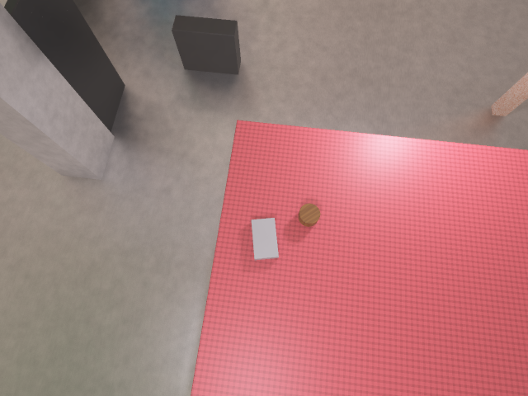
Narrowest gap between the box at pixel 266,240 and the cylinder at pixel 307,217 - 7.3 cm
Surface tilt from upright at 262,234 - 90°
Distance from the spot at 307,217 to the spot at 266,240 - 14.0 cm
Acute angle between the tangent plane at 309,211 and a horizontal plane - 0°
